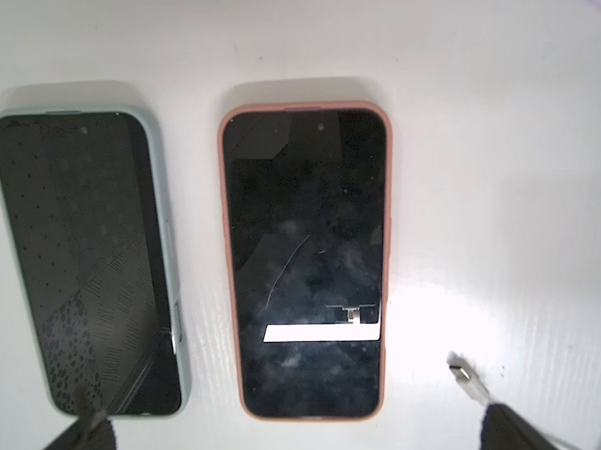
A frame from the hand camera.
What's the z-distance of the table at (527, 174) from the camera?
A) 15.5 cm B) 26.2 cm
A)
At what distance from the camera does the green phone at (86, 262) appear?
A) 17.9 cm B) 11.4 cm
A)
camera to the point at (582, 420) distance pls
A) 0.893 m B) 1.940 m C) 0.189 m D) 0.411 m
C)
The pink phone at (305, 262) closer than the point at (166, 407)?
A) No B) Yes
B)
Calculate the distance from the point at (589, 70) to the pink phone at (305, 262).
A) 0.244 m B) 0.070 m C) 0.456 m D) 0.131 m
D)
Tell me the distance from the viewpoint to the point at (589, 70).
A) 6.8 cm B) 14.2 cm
B)
